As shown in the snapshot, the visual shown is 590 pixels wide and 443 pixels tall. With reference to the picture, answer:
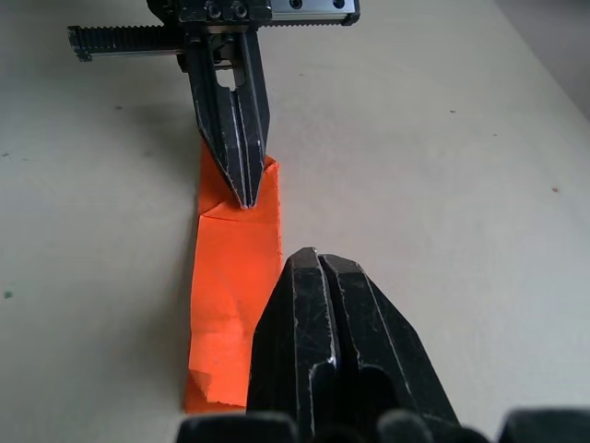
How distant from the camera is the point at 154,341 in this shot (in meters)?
0.13

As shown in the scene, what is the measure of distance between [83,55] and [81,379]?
127 mm

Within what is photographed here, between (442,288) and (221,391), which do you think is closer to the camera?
(221,391)

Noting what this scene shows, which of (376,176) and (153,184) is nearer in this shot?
(153,184)

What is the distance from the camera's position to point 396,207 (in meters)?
0.18

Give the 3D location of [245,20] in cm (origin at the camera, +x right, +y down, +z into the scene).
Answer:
(-2.0, -8.0, 14.6)

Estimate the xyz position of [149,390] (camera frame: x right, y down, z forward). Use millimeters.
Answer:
(-51, 60, 125)

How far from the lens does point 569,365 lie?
149 millimetres

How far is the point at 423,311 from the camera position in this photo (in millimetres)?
157

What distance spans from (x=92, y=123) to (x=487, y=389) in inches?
8.42

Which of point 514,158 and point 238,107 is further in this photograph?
point 514,158

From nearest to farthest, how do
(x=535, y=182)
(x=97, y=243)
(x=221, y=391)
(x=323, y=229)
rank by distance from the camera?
(x=221, y=391) < (x=97, y=243) < (x=323, y=229) < (x=535, y=182)

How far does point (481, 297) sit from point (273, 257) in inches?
3.75

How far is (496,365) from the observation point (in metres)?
0.15

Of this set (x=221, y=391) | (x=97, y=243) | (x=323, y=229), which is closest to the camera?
(x=221, y=391)

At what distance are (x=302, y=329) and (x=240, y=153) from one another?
4.31 inches

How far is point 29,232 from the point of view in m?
0.15

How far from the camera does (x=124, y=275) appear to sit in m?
0.14

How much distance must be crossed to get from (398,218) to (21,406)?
0.542ft

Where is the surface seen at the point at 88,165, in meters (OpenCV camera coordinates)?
(-0.096, -0.025, 0.166)

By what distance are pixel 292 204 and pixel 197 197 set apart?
0.04 meters

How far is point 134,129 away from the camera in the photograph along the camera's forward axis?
0.592 feet

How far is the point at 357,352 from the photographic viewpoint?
0.06 meters
